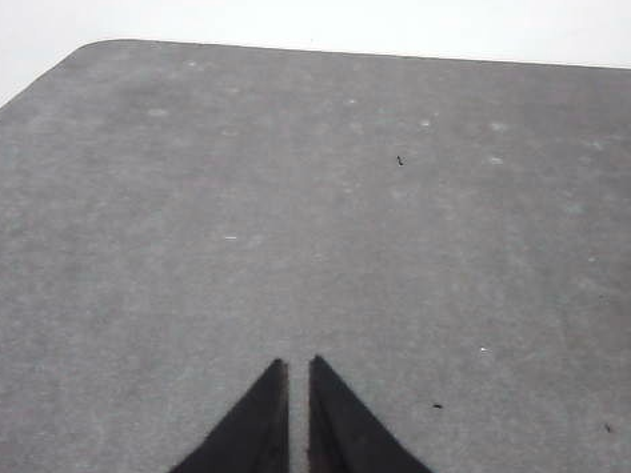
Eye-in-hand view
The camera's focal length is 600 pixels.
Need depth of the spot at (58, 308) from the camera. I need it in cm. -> About 30.8 centimeters
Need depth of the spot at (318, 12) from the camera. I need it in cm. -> About 68.0 centimeters
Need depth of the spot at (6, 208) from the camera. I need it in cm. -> About 38.4 centimeters
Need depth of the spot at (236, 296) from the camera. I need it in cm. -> About 32.4 centimeters
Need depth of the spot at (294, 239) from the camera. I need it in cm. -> About 37.3 centimeters
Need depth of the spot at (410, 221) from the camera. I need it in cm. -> About 39.9 centimeters
